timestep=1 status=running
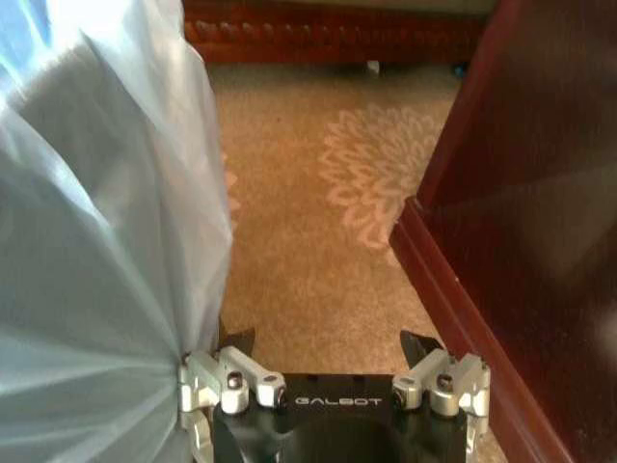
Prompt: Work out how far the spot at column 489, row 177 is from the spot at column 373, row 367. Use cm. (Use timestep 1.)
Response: Approximately 22.4 cm.

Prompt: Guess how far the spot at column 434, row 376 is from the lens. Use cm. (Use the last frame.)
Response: Roughly 13.1 cm from the viewpoint.

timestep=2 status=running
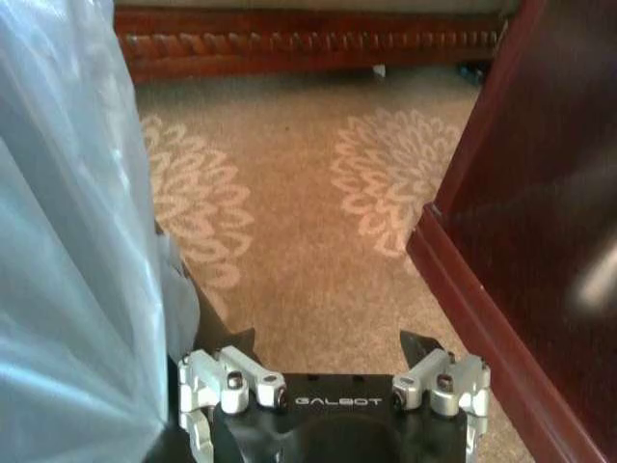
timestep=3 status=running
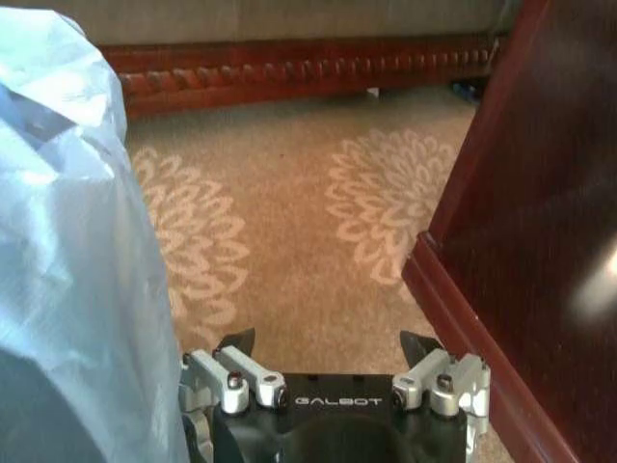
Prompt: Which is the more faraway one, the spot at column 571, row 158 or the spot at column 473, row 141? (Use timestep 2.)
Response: The spot at column 473, row 141 is farther.

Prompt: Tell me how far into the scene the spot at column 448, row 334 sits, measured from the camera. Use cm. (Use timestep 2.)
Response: Its depth is about 44.0 cm.

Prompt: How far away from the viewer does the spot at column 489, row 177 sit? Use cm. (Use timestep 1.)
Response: Roughly 37.7 cm from the viewpoint.

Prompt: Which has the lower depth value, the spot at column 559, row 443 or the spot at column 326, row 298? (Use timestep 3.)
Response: The spot at column 559, row 443, by the look of it.

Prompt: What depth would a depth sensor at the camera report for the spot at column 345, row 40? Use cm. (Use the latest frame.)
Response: It's 64.9 cm away.

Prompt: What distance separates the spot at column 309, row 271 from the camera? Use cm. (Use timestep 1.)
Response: Close to 46.3 cm.

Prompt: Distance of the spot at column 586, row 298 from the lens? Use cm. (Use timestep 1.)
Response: Roughly 30.0 cm from the viewpoint.

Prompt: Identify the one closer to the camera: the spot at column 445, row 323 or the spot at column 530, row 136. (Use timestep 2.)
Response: That's the spot at column 530, row 136.

